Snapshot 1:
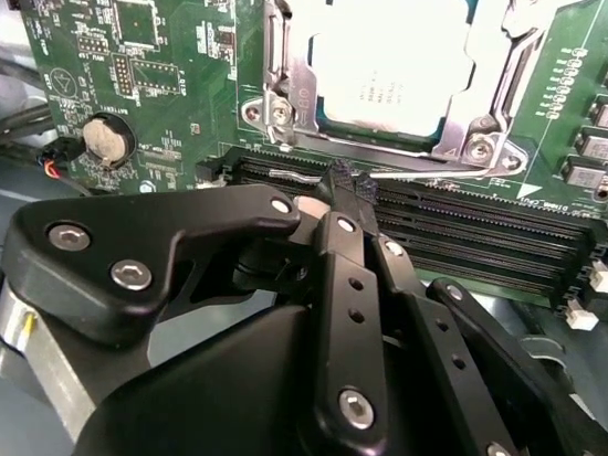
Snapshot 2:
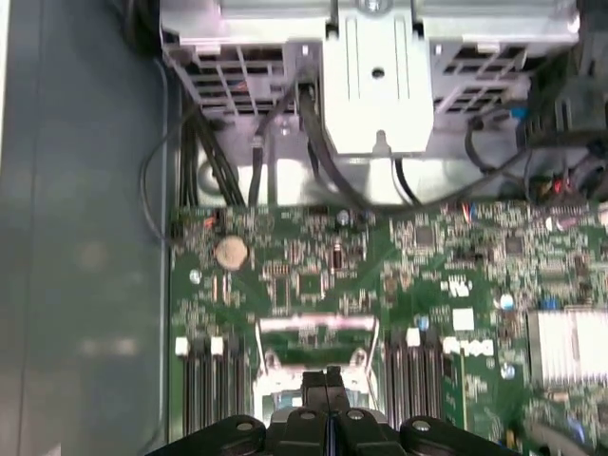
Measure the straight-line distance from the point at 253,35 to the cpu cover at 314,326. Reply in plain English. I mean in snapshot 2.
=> About 0.165m, straight-line.
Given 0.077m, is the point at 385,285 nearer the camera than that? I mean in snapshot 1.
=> Nope.
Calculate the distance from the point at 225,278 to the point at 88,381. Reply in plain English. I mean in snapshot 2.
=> I'd say 0.102m.
